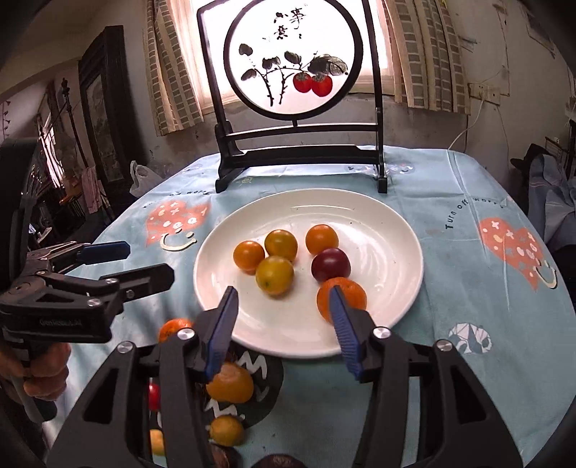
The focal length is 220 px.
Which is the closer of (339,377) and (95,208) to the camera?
(339,377)

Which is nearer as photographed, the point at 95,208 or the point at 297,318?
the point at 297,318

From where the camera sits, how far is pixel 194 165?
668mm

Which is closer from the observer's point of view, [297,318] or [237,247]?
[297,318]

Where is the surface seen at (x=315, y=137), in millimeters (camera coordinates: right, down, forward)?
(148, -479, 1006)

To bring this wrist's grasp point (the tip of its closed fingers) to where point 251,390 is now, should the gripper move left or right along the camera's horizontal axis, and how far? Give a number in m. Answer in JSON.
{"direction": "left", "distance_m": 0.028}

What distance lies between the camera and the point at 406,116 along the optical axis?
0.793 meters

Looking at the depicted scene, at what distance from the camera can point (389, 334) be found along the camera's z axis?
75mm

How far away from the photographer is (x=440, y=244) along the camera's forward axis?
0.229m

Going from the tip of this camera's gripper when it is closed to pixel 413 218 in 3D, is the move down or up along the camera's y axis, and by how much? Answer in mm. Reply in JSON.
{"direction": "up", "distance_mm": 61}

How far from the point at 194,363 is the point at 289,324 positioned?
142mm

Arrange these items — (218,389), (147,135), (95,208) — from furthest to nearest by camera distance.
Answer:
(95,208) > (147,135) > (218,389)

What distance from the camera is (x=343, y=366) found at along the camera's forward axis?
0.520 ft

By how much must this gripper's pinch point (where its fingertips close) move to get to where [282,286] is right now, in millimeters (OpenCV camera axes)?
(-4, 13, 79)

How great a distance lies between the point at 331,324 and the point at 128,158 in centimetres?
166.3

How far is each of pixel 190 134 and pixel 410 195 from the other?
1302 mm

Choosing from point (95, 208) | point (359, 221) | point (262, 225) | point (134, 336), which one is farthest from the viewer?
point (95, 208)

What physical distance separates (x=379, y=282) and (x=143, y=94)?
171.1 cm

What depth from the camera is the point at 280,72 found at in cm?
35.2

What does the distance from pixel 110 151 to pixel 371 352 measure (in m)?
1.868

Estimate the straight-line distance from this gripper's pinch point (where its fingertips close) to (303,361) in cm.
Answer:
8.4

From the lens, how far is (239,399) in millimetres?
134

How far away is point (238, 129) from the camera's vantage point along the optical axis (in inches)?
43.04

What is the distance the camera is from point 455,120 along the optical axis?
0.689m

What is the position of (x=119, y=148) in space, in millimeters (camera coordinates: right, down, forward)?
(-1160, -605, 1138)

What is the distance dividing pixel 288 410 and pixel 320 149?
439 millimetres

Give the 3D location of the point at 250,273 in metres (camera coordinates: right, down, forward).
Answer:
(-0.041, 0.045, 0.256)
